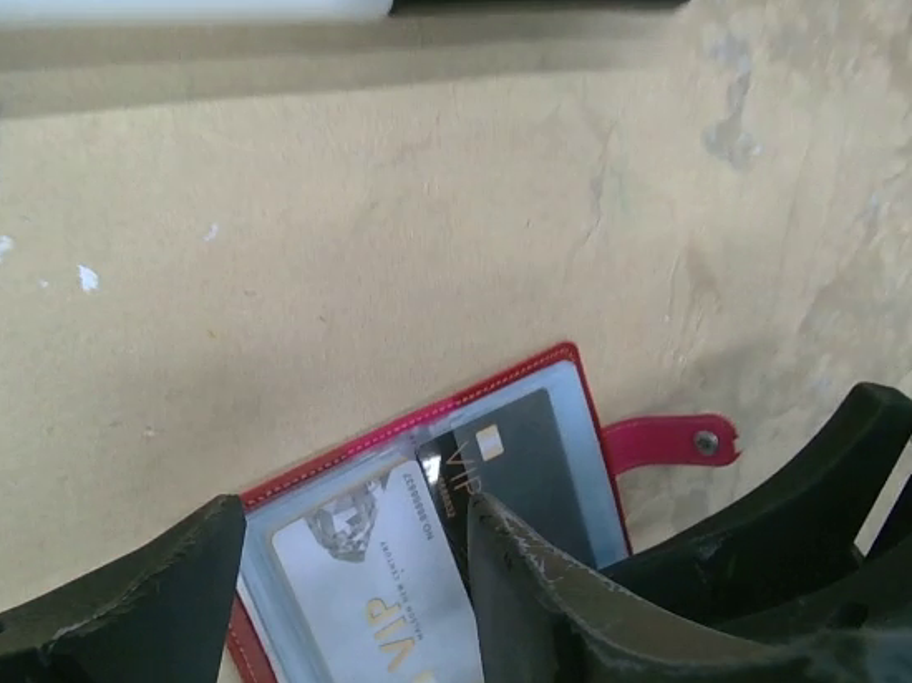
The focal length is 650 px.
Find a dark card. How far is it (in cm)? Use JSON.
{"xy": [508, 453], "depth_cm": 22.9}
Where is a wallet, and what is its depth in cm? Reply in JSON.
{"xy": [354, 630], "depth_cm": 20.7}
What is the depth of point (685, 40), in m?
0.268
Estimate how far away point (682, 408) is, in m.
0.283
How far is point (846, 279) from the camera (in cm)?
32.9
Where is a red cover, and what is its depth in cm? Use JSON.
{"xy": [644, 440], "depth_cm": 25.7}
